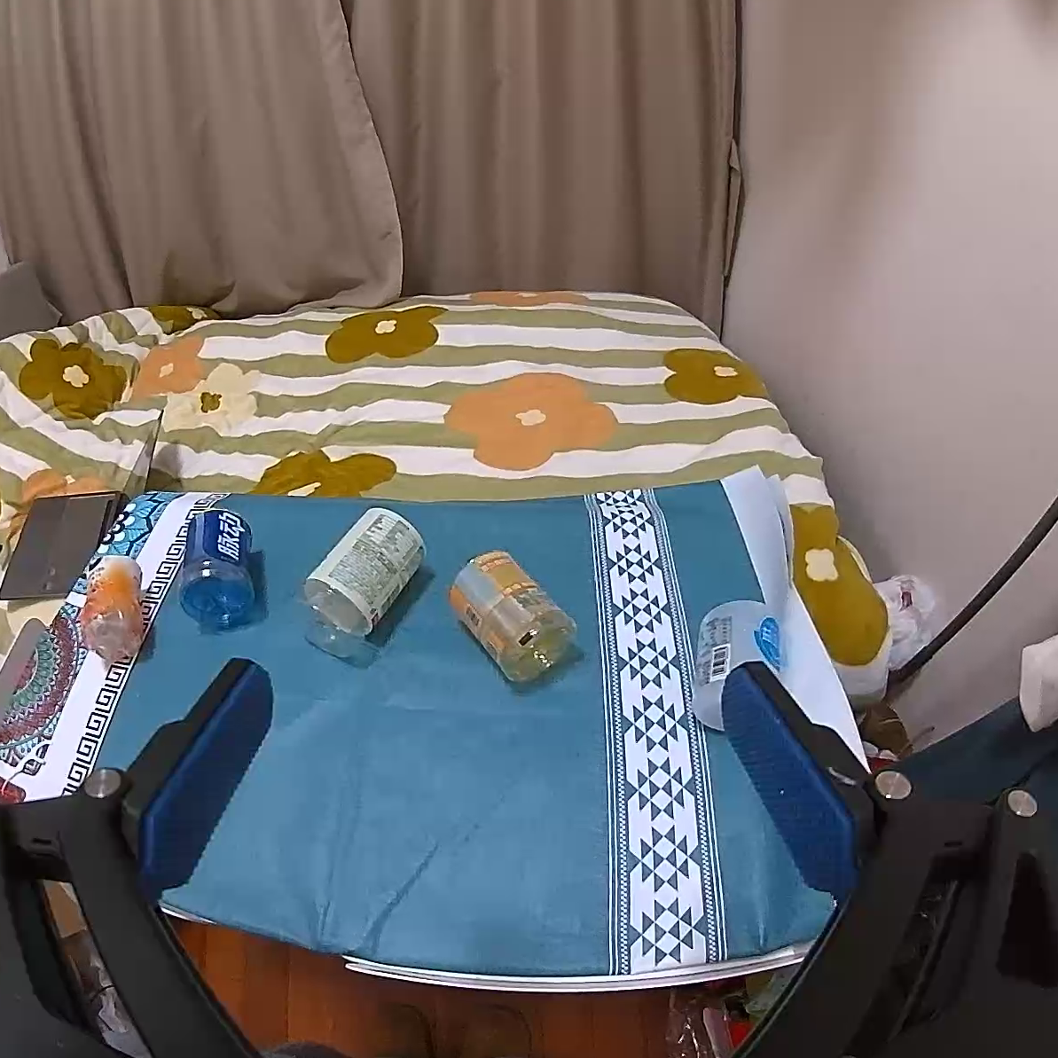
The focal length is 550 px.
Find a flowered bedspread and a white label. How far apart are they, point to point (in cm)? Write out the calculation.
Flowered bedspread: pixel (482, 395), depth ≈ 99.4 cm
White label: pixel (380, 554), depth ≈ 40.1 cm
Gap in the image plane ≈ 25.9 cm
Depth gap = 99.4 - 40.1 = 59.3 cm
Distance = √(gap in the image plane² + depth gap²) = √(25.9² + 59.3²) = 64.7 cm
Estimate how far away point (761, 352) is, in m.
1.211
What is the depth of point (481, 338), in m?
1.135
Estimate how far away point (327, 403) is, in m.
1.013
